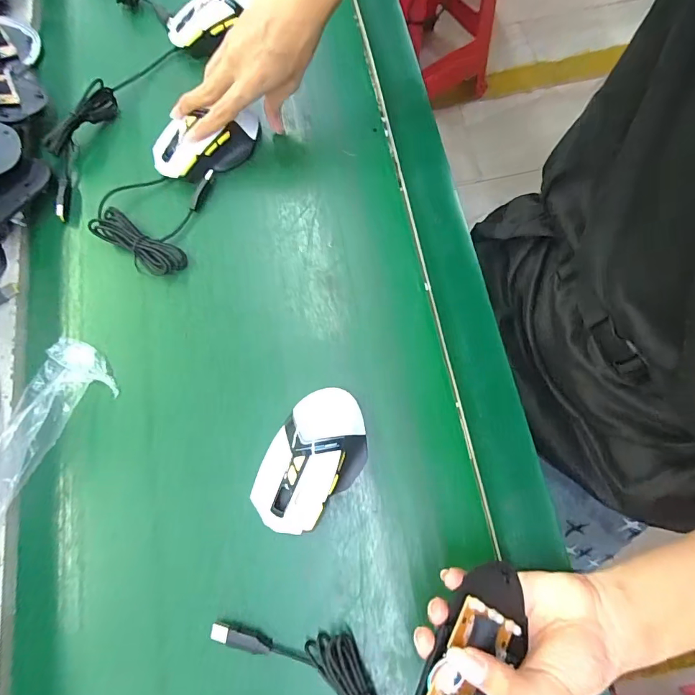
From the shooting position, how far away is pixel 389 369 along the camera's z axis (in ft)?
1.305

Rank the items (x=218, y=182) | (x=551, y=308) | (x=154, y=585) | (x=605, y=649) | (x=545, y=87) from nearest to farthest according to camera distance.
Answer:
1. (x=605, y=649)
2. (x=154, y=585)
3. (x=551, y=308)
4. (x=218, y=182)
5. (x=545, y=87)

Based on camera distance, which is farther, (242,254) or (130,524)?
(242,254)

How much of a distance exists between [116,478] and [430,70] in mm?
1297

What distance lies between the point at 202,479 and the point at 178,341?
12.9 cm

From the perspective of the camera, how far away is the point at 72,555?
35.8cm

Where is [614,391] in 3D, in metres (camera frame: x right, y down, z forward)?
(0.230, 0.037, 0.360)

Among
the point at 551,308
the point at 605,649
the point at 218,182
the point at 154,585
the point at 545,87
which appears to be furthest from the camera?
the point at 545,87

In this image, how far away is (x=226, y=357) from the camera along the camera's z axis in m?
0.389

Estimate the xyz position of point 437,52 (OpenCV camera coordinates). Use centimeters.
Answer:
(29.6, -97.8, 134.7)

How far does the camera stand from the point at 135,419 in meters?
0.379

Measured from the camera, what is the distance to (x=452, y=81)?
121.8 cm

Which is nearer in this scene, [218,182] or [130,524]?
[130,524]

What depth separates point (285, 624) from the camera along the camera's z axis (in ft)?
1.093

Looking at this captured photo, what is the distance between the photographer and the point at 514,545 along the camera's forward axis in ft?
1.069

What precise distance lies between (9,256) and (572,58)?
5.479 feet

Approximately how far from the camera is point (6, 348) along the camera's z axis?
0.403 meters

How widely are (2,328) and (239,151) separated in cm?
29.7

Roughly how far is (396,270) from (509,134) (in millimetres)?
1155

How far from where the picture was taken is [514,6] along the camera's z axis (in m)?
1.465

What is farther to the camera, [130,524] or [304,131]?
[304,131]

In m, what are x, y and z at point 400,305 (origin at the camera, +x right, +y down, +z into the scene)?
(0.052, -0.042, 0.405)

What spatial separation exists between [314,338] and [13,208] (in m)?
0.332
